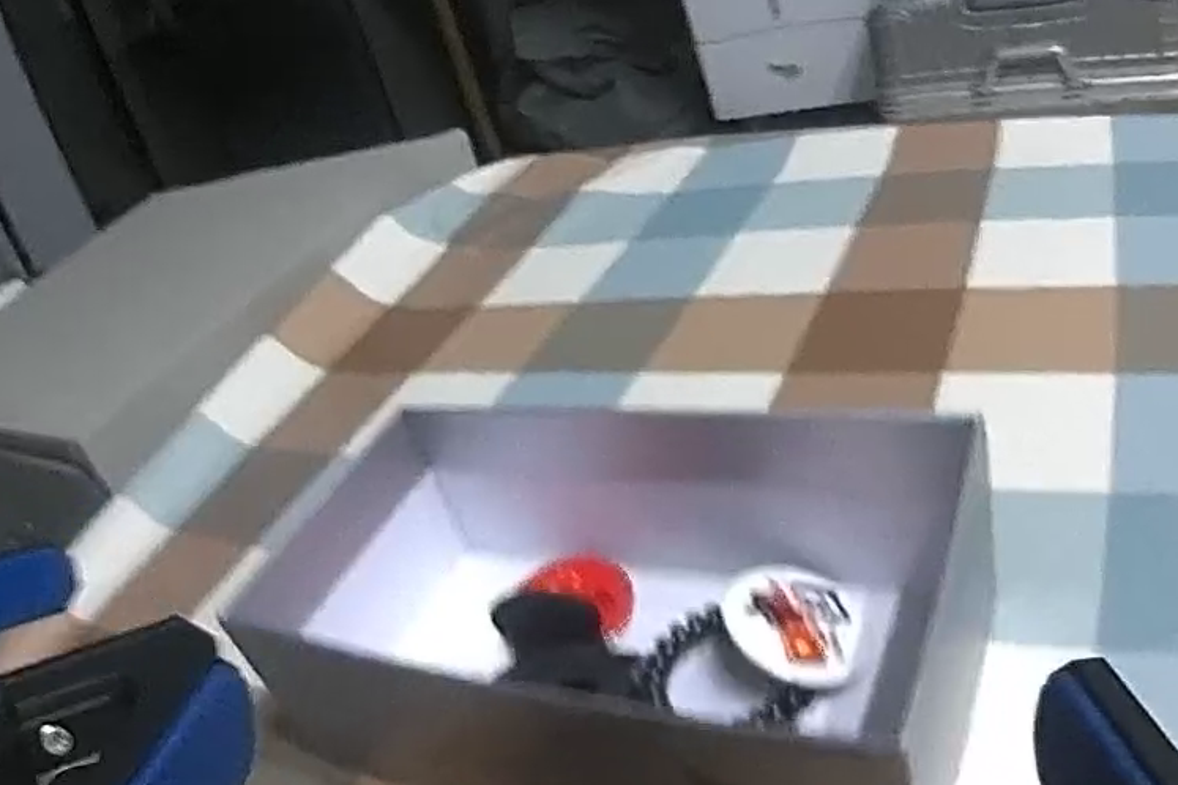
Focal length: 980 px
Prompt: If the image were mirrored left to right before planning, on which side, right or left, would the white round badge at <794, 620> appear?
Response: left

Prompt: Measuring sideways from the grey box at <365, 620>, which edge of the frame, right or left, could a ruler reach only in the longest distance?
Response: right

